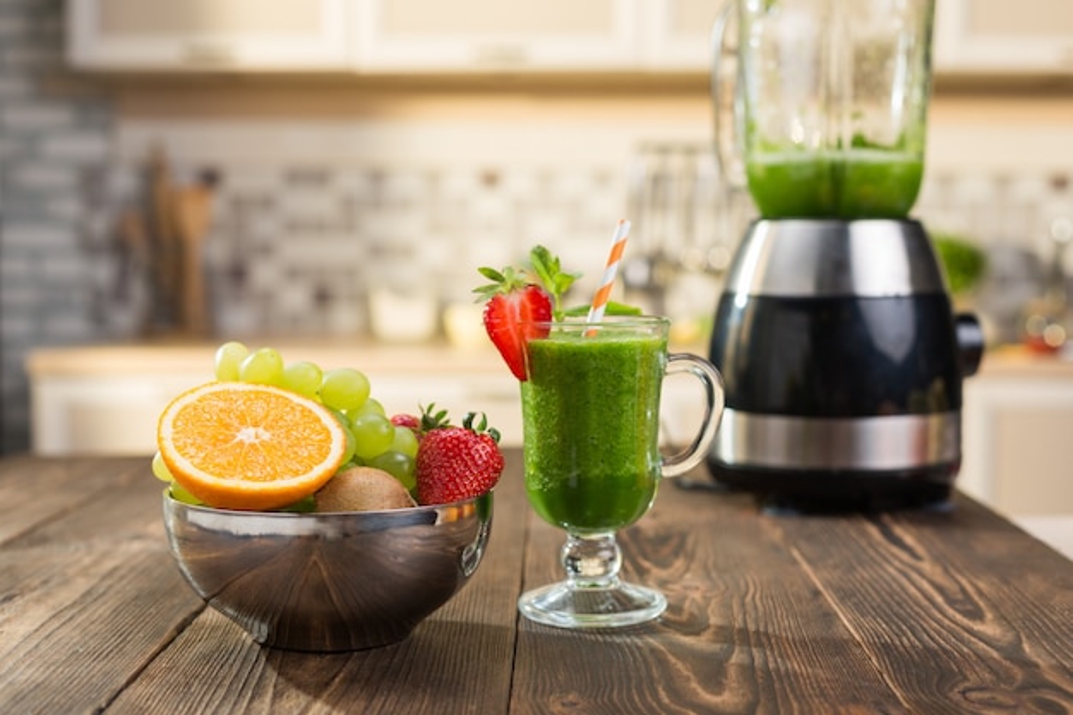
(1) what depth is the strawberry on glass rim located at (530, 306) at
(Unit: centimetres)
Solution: 94.6 cm
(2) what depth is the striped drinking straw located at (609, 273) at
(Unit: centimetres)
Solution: 96.5 cm
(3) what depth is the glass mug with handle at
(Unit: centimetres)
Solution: 96.4 cm
